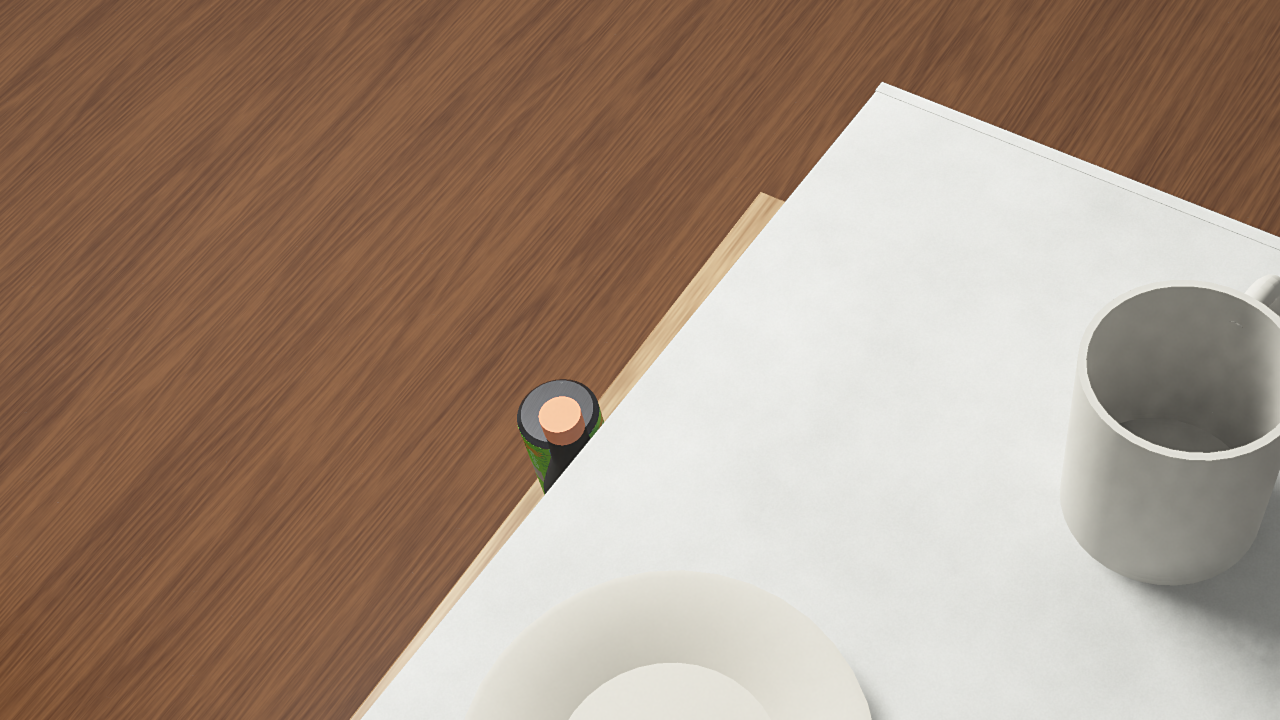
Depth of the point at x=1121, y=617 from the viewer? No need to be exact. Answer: 61 cm
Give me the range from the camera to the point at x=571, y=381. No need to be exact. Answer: 126 cm
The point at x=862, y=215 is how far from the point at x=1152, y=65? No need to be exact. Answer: 187 cm
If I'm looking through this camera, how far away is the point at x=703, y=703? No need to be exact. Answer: 61 cm
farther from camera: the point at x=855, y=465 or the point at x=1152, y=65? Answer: the point at x=1152, y=65
